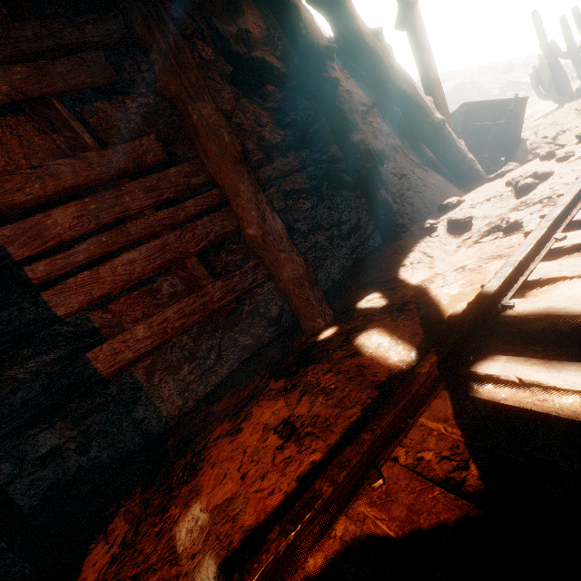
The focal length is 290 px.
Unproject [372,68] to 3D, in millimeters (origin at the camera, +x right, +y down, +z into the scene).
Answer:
(1136, -3068, 4016)

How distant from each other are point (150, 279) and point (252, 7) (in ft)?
10.9

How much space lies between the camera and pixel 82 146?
2.29m

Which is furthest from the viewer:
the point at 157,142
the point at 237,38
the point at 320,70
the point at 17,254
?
the point at 320,70

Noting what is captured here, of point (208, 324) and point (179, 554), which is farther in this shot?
point (208, 324)

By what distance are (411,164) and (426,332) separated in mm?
3462

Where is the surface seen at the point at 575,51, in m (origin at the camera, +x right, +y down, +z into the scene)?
(16.16, -13.59, 16.50)

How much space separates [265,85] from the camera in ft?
11.2

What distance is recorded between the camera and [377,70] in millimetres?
4016

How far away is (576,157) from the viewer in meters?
3.38

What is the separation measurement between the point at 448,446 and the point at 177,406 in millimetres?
2693

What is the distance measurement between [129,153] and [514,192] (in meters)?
4.10

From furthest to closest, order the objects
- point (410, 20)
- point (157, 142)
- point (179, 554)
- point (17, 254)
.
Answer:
point (410, 20), point (157, 142), point (17, 254), point (179, 554)

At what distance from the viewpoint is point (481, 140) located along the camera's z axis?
5270 mm

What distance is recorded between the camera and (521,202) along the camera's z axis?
2957 mm

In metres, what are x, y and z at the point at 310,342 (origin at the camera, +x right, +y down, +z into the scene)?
(0.17, 0.43, 2.41)

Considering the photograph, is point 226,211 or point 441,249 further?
point 441,249

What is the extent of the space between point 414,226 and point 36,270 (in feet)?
13.4

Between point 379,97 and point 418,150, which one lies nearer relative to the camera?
point 379,97

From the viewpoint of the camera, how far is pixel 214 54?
3154 mm

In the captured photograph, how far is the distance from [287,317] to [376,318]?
1552 millimetres

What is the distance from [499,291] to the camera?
168 cm

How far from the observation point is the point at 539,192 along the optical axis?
2.96 meters
